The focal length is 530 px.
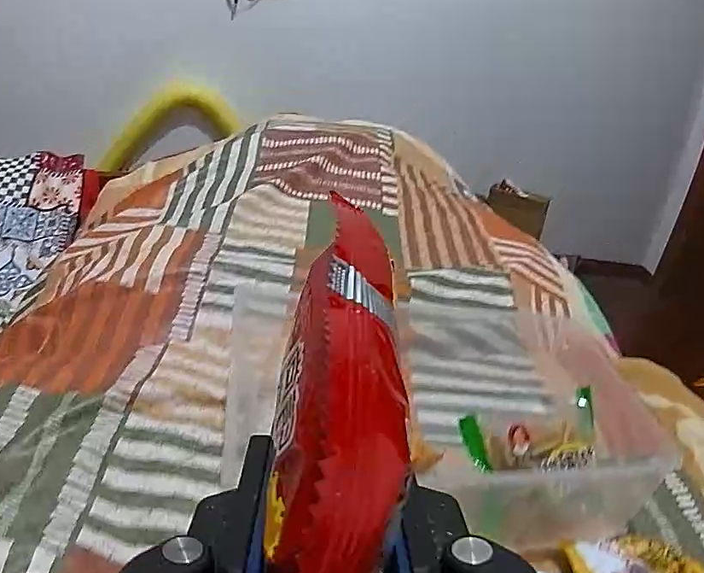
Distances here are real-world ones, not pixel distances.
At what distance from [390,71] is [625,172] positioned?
116.0 centimetres

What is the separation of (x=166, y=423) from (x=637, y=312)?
2.325 metres

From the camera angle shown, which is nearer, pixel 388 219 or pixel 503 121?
pixel 388 219

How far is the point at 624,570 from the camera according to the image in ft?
0.749

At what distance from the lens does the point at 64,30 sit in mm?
1262

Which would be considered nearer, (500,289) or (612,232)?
(500,289)

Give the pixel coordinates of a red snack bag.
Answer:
(343, 415)

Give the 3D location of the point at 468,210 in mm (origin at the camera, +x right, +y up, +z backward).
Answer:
(165, 108, -726)

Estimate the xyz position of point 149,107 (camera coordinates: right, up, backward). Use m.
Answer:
(-0.607, 0.553, -1.449)

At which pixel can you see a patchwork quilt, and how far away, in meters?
[125, 330], 0.403 meters

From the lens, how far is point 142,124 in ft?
4.807

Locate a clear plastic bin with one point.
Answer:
(550, 476)

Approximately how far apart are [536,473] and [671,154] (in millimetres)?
2381

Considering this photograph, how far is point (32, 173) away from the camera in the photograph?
87.4cm

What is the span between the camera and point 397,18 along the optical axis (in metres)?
1.509

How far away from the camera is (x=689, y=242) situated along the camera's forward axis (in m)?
2.046

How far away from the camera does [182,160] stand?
2.514 ft

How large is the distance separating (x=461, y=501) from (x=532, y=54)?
5.951 ft

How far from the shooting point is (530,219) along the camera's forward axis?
1.613m

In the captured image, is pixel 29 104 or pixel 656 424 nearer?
pixel 656 424
